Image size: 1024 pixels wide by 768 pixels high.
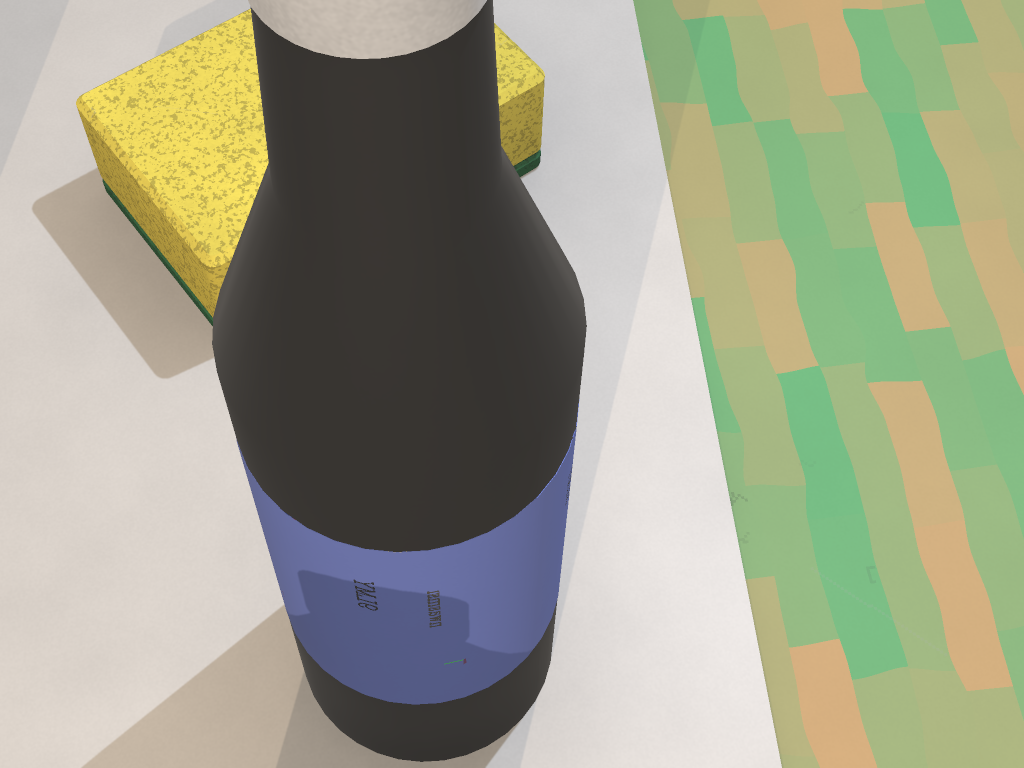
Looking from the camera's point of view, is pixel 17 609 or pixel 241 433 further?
pixel 17 609

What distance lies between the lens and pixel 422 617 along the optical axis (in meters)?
0.269

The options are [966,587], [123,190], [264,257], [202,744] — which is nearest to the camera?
[264,257]

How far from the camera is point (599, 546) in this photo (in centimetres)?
37.2

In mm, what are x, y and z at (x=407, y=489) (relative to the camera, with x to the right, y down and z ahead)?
(-16, 16, 226)

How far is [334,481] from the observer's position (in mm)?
226

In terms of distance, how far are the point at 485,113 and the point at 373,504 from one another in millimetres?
70

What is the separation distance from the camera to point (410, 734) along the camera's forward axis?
0.326 metres

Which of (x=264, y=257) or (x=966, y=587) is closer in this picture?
(x=264, y=257)

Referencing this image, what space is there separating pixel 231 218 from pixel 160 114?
0.040 m

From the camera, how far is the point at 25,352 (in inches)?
15.67

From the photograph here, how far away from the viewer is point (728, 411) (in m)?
0.394

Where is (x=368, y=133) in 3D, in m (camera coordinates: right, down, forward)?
(-0.017, -0.030, 0.178)

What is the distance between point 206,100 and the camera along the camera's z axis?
0.394m

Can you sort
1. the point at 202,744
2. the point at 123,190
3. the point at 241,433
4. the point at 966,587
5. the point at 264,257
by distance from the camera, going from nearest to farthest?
the point at 264,257 < the point at 241,433 < the point at 202,744 < the point at 966,587 < the point at 123,190

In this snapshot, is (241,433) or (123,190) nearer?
(241,433)

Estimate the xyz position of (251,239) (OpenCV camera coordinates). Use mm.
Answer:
(-37, -21, 215)

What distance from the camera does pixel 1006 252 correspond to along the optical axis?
0.422 m

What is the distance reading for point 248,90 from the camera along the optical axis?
1.298 ft

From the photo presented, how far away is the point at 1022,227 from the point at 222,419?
0.230 m

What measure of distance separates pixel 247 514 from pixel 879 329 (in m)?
0.176

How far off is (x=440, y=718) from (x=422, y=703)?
0.036 ft

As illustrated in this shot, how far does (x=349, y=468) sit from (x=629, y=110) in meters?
0.248
